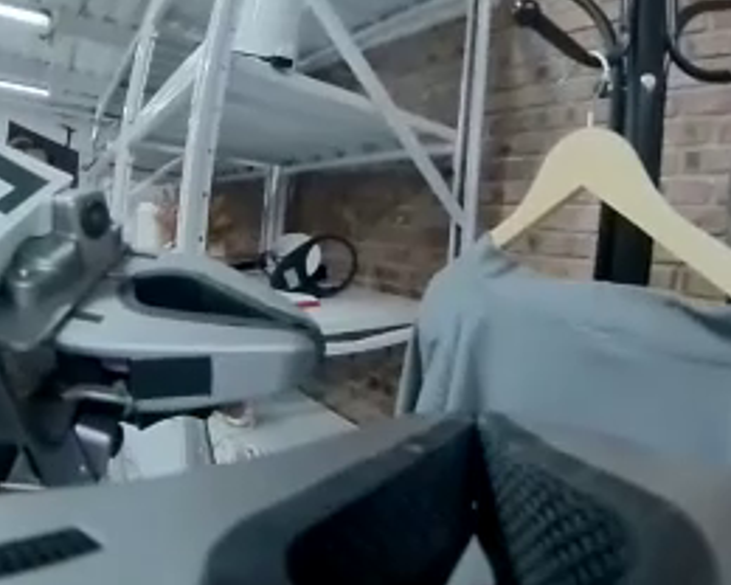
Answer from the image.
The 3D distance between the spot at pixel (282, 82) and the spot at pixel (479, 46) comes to 51 cm.
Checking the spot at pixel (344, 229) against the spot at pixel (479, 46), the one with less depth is the spot at pixel (479, 46).
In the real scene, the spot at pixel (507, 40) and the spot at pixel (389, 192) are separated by 57 cm, point to point.
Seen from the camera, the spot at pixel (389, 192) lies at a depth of 128 cm.
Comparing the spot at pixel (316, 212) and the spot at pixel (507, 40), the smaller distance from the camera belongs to the spot at pixel (507, 40).
